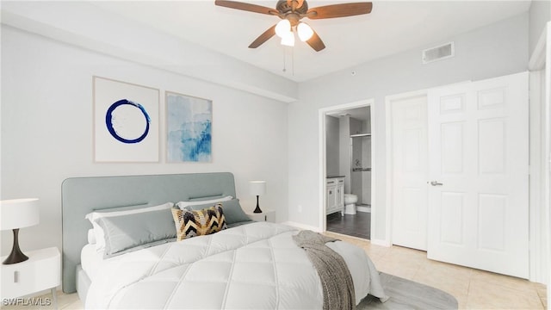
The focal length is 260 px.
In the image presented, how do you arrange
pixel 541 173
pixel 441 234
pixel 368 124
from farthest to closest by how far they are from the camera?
pixel 368 124 → pixel 441 234 → pixel 541 173

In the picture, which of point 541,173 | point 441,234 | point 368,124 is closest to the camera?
point 541,173

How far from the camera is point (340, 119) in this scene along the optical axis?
668cm

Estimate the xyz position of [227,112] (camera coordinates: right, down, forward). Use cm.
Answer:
(-75, -67, 406)

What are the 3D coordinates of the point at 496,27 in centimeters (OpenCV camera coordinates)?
(247, -142, 290)

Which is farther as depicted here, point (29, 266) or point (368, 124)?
point (368, 124)

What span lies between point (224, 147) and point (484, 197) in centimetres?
335

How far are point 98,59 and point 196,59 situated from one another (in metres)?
1.07

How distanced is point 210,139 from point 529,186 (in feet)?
12.4

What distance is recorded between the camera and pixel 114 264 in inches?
70.0

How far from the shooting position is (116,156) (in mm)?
2900

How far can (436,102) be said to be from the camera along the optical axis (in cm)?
320

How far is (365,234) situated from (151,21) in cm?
425

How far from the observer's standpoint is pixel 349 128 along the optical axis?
655 centimetres

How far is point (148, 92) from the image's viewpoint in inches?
124

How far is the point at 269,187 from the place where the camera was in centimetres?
468

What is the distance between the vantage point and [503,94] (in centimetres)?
275

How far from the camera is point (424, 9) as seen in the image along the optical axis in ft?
8.63

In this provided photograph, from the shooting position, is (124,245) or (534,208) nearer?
(124,245)

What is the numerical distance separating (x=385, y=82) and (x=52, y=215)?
4.29 metres

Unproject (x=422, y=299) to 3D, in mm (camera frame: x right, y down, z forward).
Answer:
(1311, 1288, 2316)

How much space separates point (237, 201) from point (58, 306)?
1.91 m

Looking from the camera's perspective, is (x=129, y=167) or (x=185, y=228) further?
(x=129, y=167)
